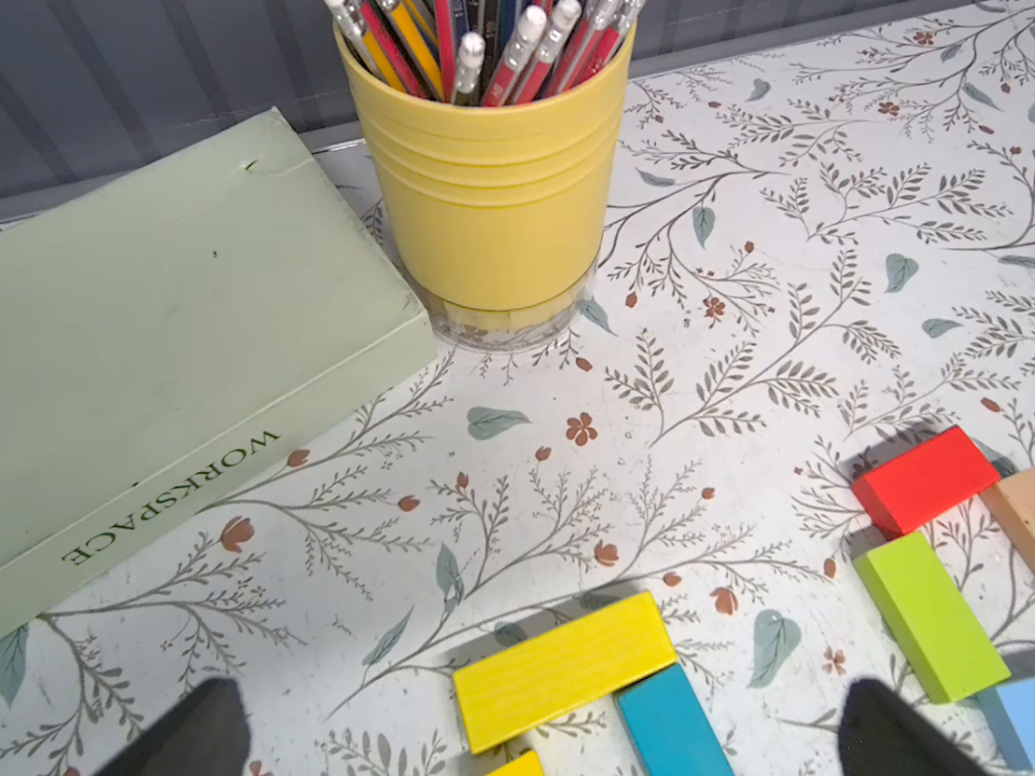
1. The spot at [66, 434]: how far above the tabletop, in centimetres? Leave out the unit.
4.1
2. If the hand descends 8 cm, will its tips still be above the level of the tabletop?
Yes
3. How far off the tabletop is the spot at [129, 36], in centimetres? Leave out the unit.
6.5
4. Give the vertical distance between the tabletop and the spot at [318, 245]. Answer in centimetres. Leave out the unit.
4.2
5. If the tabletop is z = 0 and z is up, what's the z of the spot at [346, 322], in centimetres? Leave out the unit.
4.1
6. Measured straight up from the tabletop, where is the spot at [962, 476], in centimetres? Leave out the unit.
1.5
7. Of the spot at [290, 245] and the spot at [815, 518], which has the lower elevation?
spot at [815, 518]
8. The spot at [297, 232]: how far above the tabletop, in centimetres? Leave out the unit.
4.2
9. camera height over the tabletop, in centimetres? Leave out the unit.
29.6
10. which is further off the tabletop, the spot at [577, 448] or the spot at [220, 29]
spot at [220, 29]
